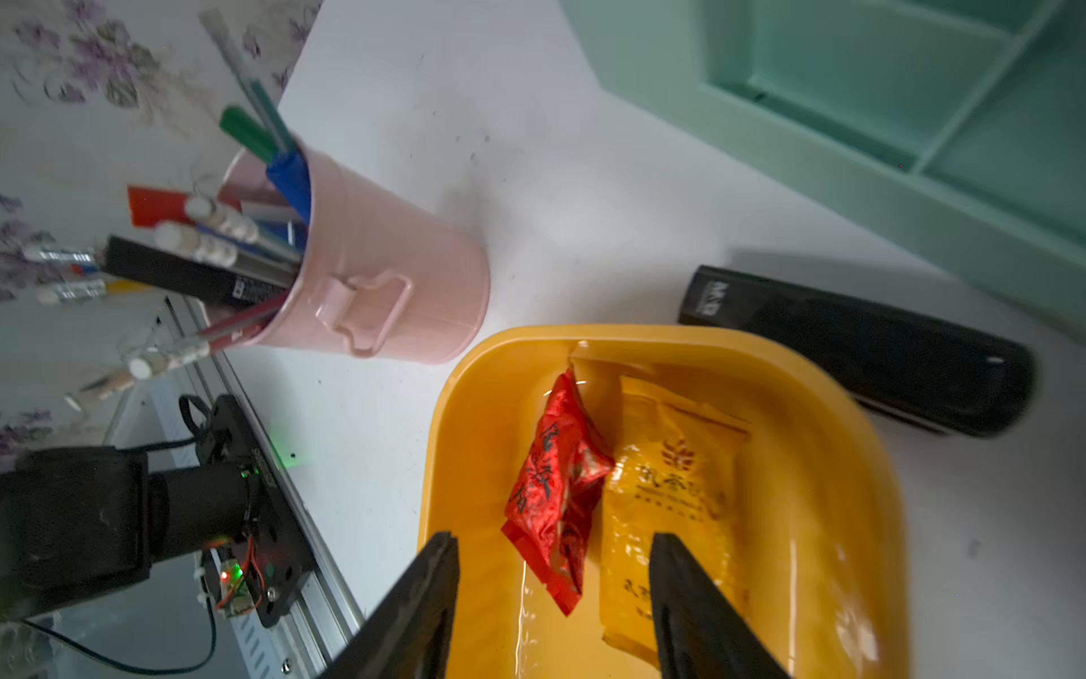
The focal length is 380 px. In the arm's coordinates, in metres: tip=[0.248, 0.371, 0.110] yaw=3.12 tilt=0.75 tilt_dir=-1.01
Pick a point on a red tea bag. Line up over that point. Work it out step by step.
Red tea bag: pixel (558, 477)
Where the gripper would land: (620, 495)
Offset right in the image ≈ -0.023 m
Offset up in the image ≈ 0.007 m
Image right, in the arm's axes = (cos(yaw), sin(yaw)) = (cos(3.12), sin(3.12)) = (-1.000, 0.022)
Image up, in the arm's axes = (-sin(yaw), cos(yaw)) = (-0.022, -1.000)
Move = offset right · image right + offset up · image up = -0.023 · (-1.000, 0.022) + 0.007 · (-0.022, -1.000) = (0.023, -0.008) m
Goal = tip + move = (0.248, 0.371) + (0.023, -0.008) = (0.271, 0.363) m
Length of the move = √(0.023² + (-0.008)²) = 0.024 m
Lined up before the move (within 0.02 m)? 0.024 ≥ 0.02, so no
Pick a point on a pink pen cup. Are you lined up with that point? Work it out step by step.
Pink pen cup: pixel (382, 282)
Where the gripper would land: (620, 495)
Offset right in the image ≈ -0.094 m
Offset up in the image ≈ 0.084 m
Image right, in the arm's axes = (cos(yaw), sin(yaw)) = (cos(3.12), sin(3.12)) = (-1.000, 0.022)
Image up, in the arm's axes = (-sin(yaw), cos(yaw)) = (-0.022, -1.000)
Move = offset right · image right + offset up · image up = -0.094 · (-1.000, 0.022) + 0.084 · (-0.022, -1.000) = (0.092, -0.086) m
Goal = tip + move = (0.248, 0.371) + (0.092, -0.086) = (0.340, 0.285) m
Length of the move = √(0.092² + (-0.086)²) = 0.126 m
Lined up (within 0.02 m)? 0.126 ≥ 0.02, so no
